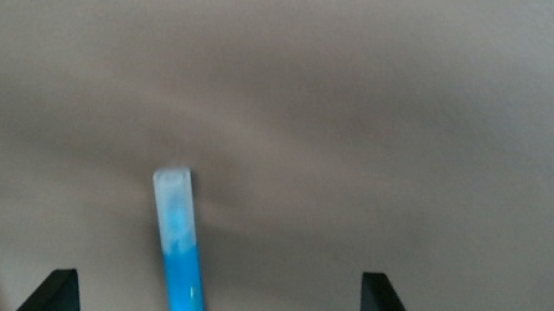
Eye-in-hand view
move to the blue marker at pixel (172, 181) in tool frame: 0.02 m to the left, 0.02 m up and 0.04 m forward
